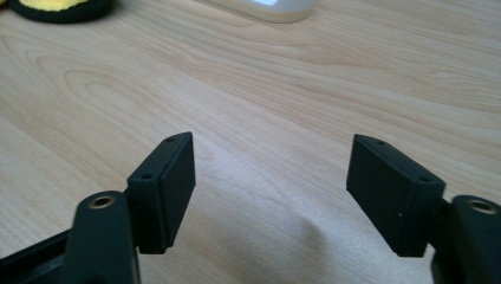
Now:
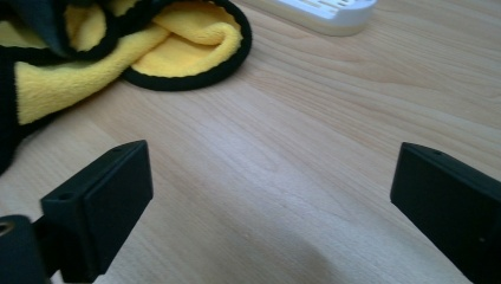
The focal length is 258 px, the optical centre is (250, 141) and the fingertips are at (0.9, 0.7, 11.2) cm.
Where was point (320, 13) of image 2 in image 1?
[263, 1]
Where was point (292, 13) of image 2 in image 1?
[236, 2]
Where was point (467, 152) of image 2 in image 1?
[408, 126]
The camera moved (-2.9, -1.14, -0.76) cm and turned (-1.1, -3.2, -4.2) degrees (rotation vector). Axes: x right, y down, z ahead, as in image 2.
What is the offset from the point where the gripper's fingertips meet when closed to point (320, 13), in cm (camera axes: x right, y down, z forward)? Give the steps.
In image 1: (263, 1)
Lens distortion: small
Corrected for the turn = (263, 1) rotated by (1.1, 3.2, 4.2) degrees = (288, -4)
Disparity in x = 288 − 320 = -32 px
Pixels from centre = 288 − 250 = 38 px
Depth = (focal length × move right − pixels from centre × move ahead) / disparity = (258 × (-2.9) − 38 × (-0.76)) / (-32) = (-748.2 − (-28.88)) / (-32) = -719.32 / (-32) = 22.5 cm
Right of the camera ≈ 6.2 cm
Down from the camera ≈ -11.3 cm
From the fingertips = (right, down, depth) − fingertips = (6.2, -11.3, 22.5) − (0.9, 0.7, 11.2) = (5.3, -12.0, 11.3) cm
Would closing now pinch that exact spot? no
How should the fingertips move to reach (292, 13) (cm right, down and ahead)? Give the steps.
In image 1: (236, 2)
Lens distortion: small
Corrected for the turn = (236, 2) rotated by (1.1, 3.2, 4.2) degrees = (261, -5)
Disparity in x = 261 − 292 = -31 px
Pixels from centre = 261 − 250 = 11 px
Depth = (focal length × move right − pixels from centre × move ahead) / disparity = (258 × (-2.9) − 11 × (-0.76)) / (-31) = (-748.2 − (-8.36)) / (-31) = -739.84 / (-31) = 23.9 cm
Right of the camera ≈ 4.0 cm
Down from the camera ≈ -12.0 cm
From the fingertips = (right, down, depth) − fingertips = (4.0, -12.0, 23.9) − (0.9, 0.7, 11.2) = (3.1, -12.7, 12.7) cm
Would closing now pinch that exact spot? no
